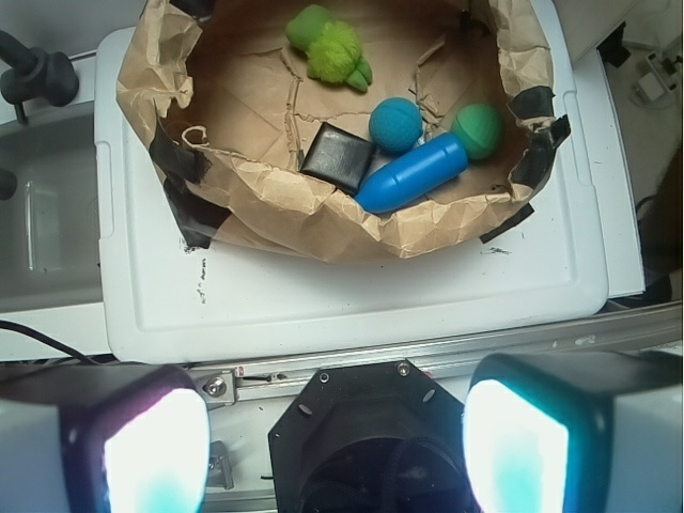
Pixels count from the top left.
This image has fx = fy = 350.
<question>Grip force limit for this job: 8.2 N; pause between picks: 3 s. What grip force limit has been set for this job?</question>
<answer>The grip force limit is 8.2 N.</answer>
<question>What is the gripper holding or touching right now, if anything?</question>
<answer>The gripper doesn't appear to be holding or touching anything.</answer>
<question>Tell me how far into the scene the green ball seen at (478, 129) sits, measured from the camera.</question>
<answer>27.3 cm</answer>
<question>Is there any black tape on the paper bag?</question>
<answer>Yes, there is.</answer>
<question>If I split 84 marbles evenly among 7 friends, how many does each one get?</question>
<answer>Each friend gets 12 marbles.</answer>
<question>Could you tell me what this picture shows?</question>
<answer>A wrist or gripper camera looks down at an open brown paper bag holding a few small colourful objects, resting on a white plastic surface.</answer>
<question>Give me the range from the camera to the spot at (289, 183).</question>
<answer>19.8 cm</answer>
